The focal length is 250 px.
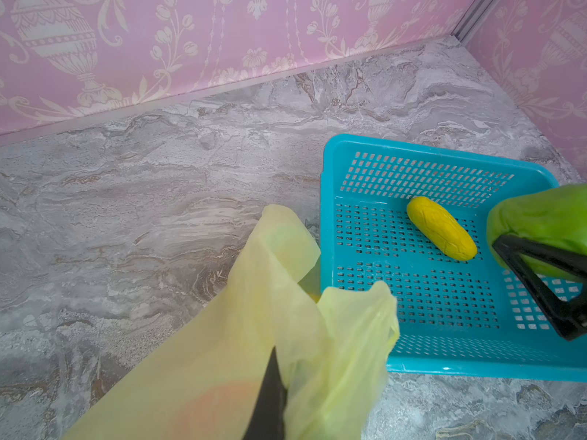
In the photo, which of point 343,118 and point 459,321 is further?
point 343,118

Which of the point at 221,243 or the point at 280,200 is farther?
the point at 280,200

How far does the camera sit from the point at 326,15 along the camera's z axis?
468mm

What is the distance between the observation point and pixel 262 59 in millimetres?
484

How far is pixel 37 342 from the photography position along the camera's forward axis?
0.940 ft

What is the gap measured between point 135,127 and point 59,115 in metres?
0.125

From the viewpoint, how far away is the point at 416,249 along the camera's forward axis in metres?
0.410

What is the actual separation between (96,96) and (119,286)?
0.302 meters

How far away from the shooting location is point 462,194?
0.418m

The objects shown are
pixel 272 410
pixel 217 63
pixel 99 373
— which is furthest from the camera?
pixel 217 63

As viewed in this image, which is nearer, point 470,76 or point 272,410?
point 272,410

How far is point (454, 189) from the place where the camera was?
40.8cm

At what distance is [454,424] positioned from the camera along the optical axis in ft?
1.089

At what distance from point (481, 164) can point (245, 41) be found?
429mm

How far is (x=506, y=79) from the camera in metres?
0.645

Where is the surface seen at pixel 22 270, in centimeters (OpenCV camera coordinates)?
(-34.9, 6.0, 30.9)

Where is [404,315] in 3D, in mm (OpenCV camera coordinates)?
(162, 131, 368)

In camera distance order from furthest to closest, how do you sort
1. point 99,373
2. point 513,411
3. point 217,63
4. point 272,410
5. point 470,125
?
point 470,125
point 217,63
point 513,411
point 99,373
point 272,410

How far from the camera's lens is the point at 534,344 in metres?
0.352

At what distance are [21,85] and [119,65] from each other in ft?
0.436

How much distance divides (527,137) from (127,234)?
80.2 centimetres

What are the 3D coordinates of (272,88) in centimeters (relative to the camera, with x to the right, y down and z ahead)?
(-4.3, -24.5, 48.7)

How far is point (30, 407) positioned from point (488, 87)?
0.961 meters
